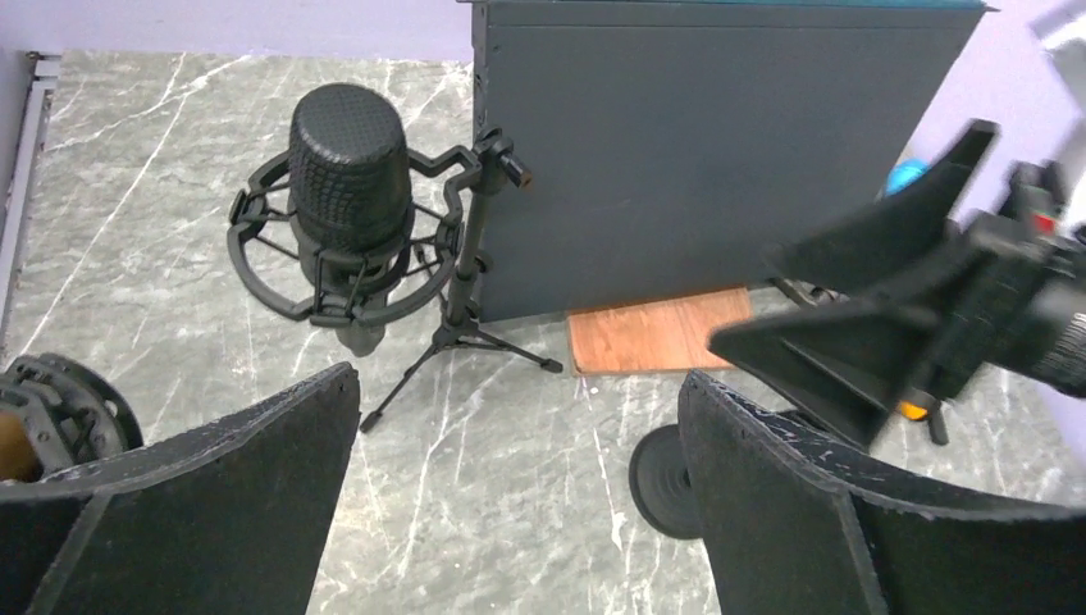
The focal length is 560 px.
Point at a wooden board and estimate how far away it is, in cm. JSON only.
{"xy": [639, 338], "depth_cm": 58.9}
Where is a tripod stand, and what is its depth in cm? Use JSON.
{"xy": [503, 167], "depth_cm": 28.0}
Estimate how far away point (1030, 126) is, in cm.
71.9
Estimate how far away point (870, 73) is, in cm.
47.7
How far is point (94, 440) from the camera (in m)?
0.238
